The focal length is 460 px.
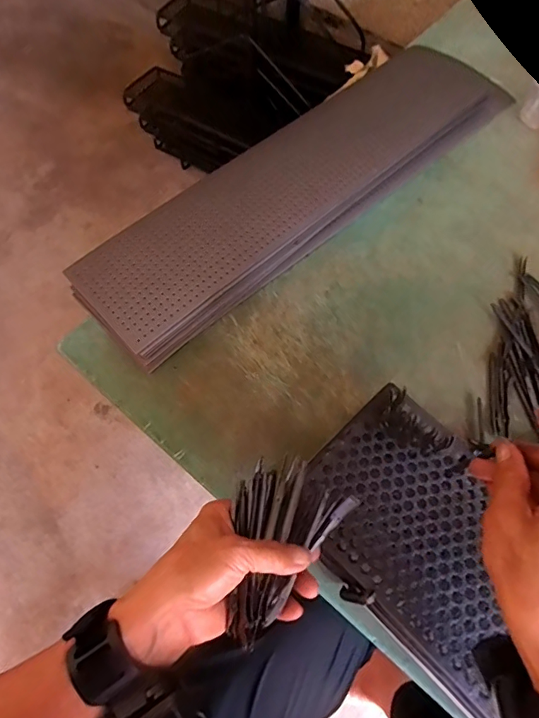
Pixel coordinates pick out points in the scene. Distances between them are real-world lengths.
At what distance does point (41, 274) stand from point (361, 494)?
1101 mm

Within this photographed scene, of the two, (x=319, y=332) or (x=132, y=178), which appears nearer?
(x=319, y=332)

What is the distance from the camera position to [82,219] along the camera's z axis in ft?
4.42

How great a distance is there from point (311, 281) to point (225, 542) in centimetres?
34.7

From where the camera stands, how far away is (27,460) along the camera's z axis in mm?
1020

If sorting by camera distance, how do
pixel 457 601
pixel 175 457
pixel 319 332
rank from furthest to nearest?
pixel 319 332 → pixel 175 457 → pixel 457 601

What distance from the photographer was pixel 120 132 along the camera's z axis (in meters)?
1.43

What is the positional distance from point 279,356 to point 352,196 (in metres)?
0.23

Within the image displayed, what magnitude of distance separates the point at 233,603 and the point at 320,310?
331 mm

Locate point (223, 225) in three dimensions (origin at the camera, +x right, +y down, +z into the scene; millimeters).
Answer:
(-53, -153, 529)

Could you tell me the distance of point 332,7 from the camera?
1.17 metres

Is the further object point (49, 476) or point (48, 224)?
point (48, 224)

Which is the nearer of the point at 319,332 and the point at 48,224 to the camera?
the point at 319,332

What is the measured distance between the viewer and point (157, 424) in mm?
473

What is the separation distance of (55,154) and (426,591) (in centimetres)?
153.0

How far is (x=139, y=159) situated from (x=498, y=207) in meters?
1.18

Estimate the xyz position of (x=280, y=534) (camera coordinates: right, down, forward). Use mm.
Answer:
(8, 124, 325)

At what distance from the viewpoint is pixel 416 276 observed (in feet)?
1.85

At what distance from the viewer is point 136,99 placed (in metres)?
1.27

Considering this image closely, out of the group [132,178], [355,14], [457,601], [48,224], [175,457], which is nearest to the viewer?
[457,601]

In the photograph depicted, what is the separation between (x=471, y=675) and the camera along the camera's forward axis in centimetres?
31.5

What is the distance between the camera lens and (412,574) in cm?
34.9

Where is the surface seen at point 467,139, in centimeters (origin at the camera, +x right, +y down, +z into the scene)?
(28.3, -31.5, 66.1)
